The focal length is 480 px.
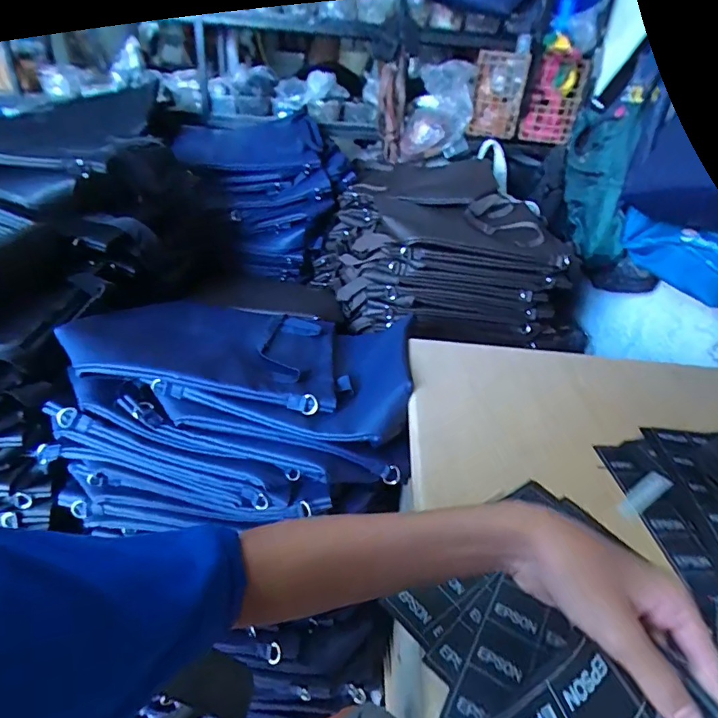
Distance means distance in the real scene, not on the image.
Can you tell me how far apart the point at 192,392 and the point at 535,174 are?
124.4cm

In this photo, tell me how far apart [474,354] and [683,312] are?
0.612 metres

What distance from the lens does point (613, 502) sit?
0.488m

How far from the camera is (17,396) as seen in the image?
613mm

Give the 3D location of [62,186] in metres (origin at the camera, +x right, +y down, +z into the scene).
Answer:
(-0.495, -0.288, 0.796)

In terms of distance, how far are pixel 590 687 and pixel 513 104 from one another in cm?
147.0

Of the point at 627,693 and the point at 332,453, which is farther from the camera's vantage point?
the point at 332,453

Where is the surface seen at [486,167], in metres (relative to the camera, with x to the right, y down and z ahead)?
(0.396, -0.596, 1.479)

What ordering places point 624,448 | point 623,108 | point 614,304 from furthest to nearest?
point 614,304, point 623,108, point 624,448

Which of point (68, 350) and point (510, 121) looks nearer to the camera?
point (68, 350)

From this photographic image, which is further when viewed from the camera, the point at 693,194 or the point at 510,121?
the point at 510,121

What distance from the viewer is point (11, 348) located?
0.622 metres

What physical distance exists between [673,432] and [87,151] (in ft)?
3.374

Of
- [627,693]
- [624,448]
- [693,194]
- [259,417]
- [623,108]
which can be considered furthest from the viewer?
[623,108]

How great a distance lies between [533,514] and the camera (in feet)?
0.931

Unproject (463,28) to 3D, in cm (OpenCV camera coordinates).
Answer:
(29.2, -92.4, 133.2)

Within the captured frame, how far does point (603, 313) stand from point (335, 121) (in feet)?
3.188

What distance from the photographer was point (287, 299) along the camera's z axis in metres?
1.182

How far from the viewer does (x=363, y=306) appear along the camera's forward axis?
99.8 cm

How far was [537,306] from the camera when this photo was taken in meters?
0.982

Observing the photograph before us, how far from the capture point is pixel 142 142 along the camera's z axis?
111.7 centimetres

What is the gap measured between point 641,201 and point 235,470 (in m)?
0.872

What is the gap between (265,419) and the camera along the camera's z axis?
0.630 m
